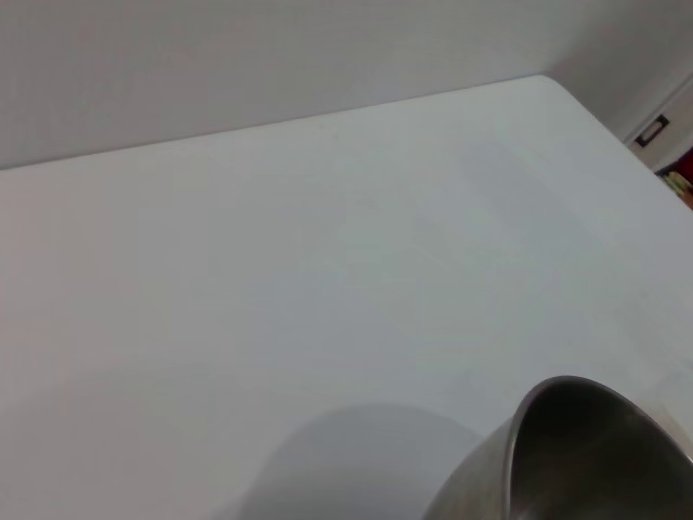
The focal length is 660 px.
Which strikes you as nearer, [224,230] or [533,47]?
[224,230]

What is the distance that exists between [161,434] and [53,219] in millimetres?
133

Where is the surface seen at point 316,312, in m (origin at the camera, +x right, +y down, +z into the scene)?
(-0.013, 0.030, 0.392)

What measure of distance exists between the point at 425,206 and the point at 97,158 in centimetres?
24.0

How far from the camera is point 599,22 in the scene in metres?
0.743

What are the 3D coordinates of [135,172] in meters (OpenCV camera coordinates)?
(-0.122, -0.054, 0.399)

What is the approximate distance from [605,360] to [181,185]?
1.062 feet

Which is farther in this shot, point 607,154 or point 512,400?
point 607,154

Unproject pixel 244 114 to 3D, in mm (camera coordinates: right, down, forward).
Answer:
(-66, -103, 456)

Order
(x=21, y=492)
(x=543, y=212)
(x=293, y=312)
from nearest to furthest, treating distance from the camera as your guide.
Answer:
(x=21, y=492), (x=293, y=312), (x=543, y=212)

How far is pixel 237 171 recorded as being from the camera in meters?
0.441

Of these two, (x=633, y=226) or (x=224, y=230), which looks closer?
(x=224, y=230)

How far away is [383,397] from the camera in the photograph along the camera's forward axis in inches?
14.71

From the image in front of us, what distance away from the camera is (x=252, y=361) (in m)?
0.351

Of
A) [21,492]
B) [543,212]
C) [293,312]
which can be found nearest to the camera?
[21,492]

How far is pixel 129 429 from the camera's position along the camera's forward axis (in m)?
0.299

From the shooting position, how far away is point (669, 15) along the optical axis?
0.889m

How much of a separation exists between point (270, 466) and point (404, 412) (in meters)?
0.091

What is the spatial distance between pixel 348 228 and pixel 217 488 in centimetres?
20.9

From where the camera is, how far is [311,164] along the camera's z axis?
18.94 inches

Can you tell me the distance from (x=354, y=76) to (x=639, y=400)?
1.034 feet

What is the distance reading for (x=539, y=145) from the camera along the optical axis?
26.01 inches

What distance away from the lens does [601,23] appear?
748 millimetres
